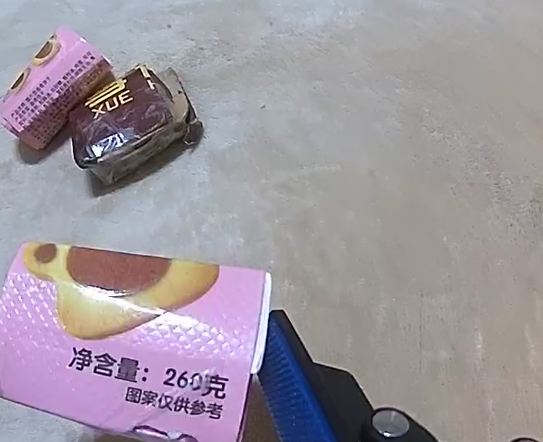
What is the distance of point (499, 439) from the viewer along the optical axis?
164 mm

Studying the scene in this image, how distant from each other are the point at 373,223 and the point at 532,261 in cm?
7.3

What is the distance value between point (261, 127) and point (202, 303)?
140 millimetres

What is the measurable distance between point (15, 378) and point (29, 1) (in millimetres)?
357

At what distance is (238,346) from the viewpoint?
4.14 inches

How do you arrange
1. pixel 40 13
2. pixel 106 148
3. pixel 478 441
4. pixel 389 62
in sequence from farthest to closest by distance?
pixel 40 13, pixel 389 62, pixel 106 148, pixel 478 441

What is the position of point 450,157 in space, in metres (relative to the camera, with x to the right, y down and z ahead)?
(0.082, -0.027, 0.221)

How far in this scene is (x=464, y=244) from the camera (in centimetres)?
20.3

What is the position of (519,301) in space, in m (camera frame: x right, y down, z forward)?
(0.103, 0.032, 0.190)

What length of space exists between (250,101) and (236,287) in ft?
0.490

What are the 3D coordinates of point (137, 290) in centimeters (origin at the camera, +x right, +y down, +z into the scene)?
(-2.9, 1.5, 10.8)

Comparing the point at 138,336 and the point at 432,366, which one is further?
the point at 432,366

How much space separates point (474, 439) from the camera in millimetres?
165

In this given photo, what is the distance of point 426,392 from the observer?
0.174 m

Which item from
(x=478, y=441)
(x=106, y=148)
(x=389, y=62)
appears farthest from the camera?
(x=389, y=62)

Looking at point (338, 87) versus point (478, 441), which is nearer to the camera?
point (478, 441)

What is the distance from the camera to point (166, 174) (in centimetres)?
23.3

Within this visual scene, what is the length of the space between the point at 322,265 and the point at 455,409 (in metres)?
0.075

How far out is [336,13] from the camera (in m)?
0.269

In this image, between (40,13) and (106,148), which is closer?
(106,148)

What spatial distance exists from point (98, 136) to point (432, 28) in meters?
0.189

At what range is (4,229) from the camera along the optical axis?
0.235 meters

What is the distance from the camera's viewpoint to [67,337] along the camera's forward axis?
0.101 metres
